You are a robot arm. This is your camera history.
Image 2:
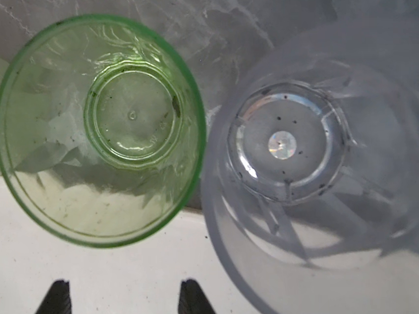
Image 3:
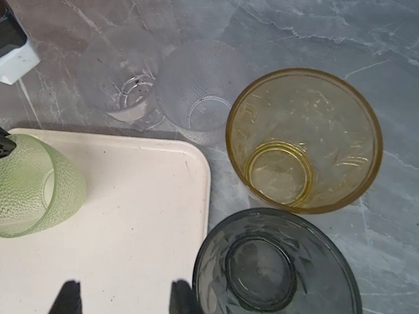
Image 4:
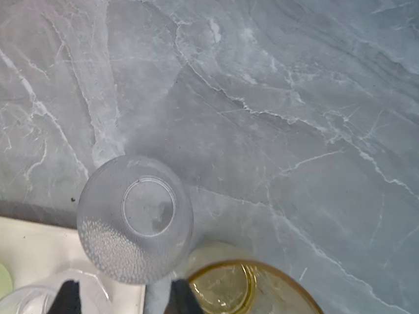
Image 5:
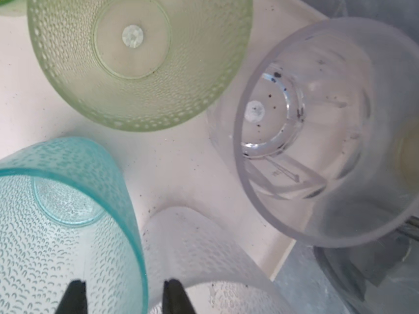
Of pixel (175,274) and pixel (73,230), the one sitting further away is pixel (73,230).
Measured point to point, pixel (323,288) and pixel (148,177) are 15 centimeters apart.
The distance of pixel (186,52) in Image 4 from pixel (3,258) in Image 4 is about 26 centimeters.
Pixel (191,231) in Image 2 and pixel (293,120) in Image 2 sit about 8 centimeters from each other.
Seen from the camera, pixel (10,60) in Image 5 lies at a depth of 18 centimeters.
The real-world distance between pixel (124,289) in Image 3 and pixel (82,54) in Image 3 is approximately 26 centimeters.
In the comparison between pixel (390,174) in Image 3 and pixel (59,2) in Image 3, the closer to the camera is pixel (390,174) in Image 3.
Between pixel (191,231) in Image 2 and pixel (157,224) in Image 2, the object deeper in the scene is pixel (191,231) in Image 2.
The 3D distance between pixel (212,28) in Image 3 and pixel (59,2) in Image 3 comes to 23 centimeters.
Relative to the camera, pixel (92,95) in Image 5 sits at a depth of 11 centimeters.
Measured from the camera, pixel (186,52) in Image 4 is 33 centimeters away.
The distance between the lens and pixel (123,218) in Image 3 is 35 centimeters.
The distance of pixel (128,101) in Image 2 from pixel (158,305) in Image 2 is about 11 centimeters.
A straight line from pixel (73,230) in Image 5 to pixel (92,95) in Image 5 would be 13 centimeters long.
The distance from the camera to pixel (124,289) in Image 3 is 34 centimeters.
